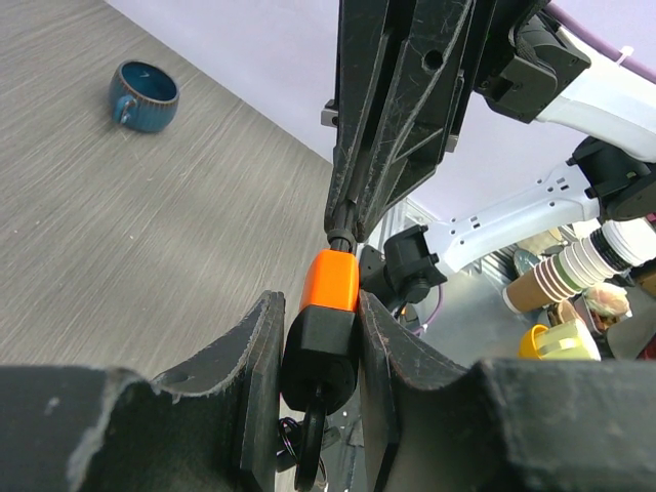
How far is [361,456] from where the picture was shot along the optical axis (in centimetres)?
48.3

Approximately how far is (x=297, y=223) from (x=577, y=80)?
1.367 ft

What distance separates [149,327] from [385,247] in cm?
32.1

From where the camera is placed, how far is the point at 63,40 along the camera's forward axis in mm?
565

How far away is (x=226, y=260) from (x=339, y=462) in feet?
0.923

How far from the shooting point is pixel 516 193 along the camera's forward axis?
1.625 feet

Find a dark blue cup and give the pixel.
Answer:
(144, 94)

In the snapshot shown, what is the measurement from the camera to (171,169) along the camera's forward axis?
55.1 cm

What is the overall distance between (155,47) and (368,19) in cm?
63.8

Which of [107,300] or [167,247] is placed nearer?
[107,300]

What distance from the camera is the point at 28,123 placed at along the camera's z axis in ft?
1.533

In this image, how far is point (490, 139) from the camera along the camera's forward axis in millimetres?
750

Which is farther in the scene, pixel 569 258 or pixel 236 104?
pixel 569 258

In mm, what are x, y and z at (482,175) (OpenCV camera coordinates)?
(308, -145, 805)

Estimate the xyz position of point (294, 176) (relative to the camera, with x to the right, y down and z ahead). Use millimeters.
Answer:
(-59, -123, 696)

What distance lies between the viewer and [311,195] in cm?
69.4

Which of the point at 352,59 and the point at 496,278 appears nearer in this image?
the point at 352,59

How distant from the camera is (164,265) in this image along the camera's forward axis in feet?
1.543
